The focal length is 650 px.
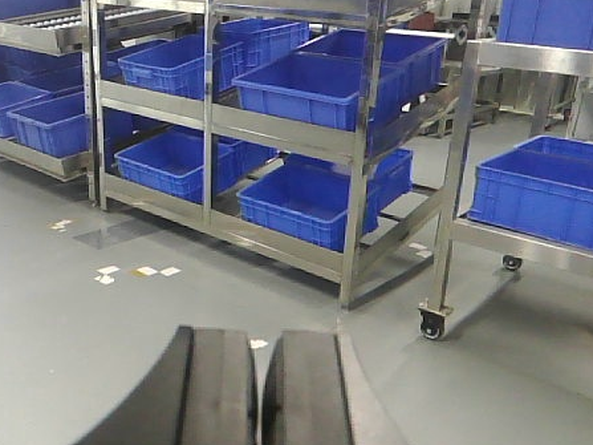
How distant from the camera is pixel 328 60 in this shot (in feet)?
7.263

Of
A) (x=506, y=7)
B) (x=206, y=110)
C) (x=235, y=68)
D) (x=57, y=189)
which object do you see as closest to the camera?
(x=506, y=7)

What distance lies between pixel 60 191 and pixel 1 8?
2.785ft

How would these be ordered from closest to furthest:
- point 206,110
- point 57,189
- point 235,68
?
point 206,110
point 235,68
point 57,189

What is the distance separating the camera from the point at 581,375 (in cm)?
184.5

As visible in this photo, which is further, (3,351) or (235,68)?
(235,68)

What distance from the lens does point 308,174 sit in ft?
7.787

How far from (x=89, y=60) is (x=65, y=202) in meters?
0.641

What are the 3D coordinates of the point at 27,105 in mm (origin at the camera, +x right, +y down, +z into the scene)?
(-1209, -526, 2891)

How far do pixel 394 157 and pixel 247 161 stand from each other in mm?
599

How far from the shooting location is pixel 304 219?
2.075 m

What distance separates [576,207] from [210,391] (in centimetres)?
177.2

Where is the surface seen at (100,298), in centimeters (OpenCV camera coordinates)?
(-61.7, 23.9, 203.0)

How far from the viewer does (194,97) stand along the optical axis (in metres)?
2.319

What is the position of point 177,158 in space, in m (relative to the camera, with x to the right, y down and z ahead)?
(-0.501, -0.269, 2.744)

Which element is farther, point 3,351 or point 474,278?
point 474,278

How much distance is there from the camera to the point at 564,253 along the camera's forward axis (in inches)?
66.81

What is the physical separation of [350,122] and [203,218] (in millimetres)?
707

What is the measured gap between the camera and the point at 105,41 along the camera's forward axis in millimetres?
2517

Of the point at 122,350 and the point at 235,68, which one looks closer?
the point at 122,350

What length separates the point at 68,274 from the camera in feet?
7.098

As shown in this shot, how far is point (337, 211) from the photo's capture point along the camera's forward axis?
2.332 meters

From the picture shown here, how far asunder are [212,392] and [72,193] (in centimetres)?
300.6
